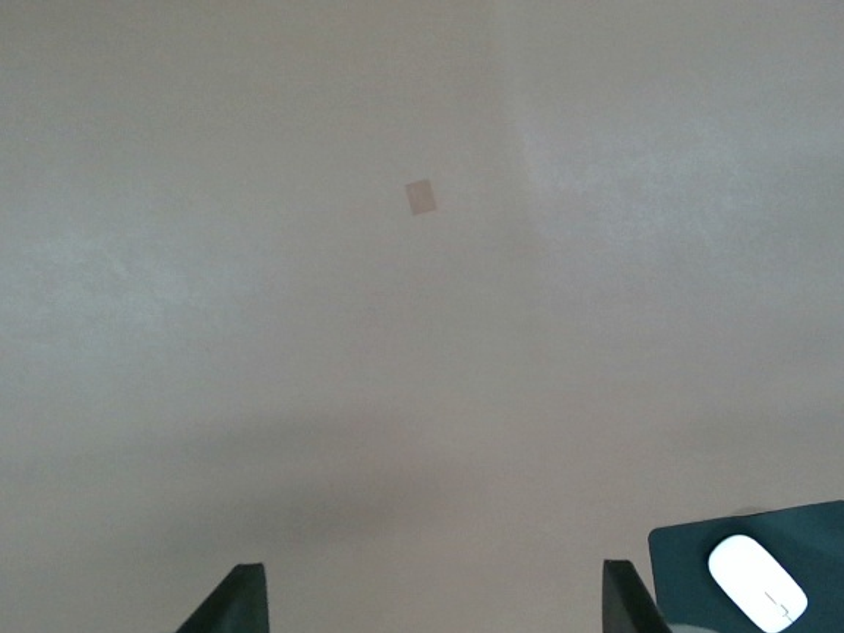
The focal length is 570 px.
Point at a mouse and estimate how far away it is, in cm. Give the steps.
Position in the image: (748, 572)
Endpoints: (720, 544), (793, 622)
Size in the image = sqrt((793 - 720)^2 + (622 - 544)^2) = 107 px
Real size: about 10.6 cm
Depth = focal length * real size / size in the image = 570 * 10.6 / 107 = 56.5 cm
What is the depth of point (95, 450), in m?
0.558
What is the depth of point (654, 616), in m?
0.118
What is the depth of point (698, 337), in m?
0.547
